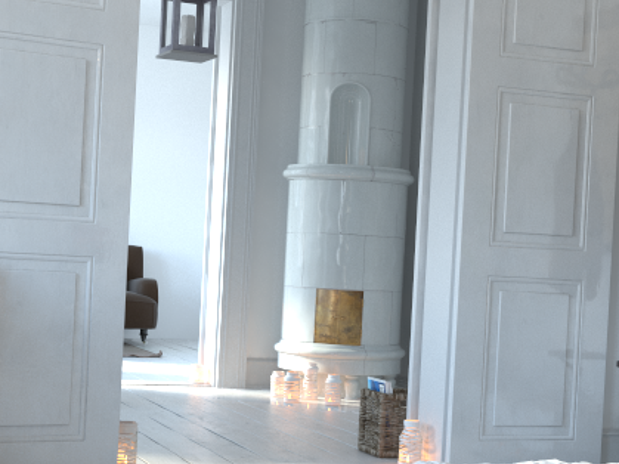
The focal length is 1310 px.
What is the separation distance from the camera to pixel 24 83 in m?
4.31

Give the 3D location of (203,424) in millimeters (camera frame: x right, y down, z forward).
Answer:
(-497, 901, 6086)

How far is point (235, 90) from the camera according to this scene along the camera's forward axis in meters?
7.83

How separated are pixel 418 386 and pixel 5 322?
178 cm

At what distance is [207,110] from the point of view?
1196cm

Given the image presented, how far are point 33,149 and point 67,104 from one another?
0.64ft

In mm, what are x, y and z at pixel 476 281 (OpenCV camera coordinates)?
(631, 188, 4961)

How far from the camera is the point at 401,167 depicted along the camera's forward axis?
7808 mm

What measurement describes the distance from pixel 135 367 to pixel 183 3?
349cm

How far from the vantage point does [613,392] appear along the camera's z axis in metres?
5.28

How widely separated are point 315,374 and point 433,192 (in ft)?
7.92

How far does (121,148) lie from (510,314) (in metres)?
1.62

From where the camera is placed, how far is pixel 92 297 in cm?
443

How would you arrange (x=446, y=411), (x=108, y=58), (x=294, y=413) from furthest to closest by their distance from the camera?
1. (x=294, y=413)
2. (x=446, y=411)
3. (x=108, y=58)

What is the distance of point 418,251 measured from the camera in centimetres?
527

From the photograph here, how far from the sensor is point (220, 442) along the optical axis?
218 inches

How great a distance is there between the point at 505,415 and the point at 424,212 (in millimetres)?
879

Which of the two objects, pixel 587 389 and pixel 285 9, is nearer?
pixel 587 389

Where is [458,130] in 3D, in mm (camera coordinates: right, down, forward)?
(569, -385, 5031)

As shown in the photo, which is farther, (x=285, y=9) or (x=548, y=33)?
(x=285, y=9)

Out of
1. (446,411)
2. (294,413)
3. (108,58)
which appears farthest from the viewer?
(294,413)

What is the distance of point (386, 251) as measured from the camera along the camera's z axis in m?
7.57
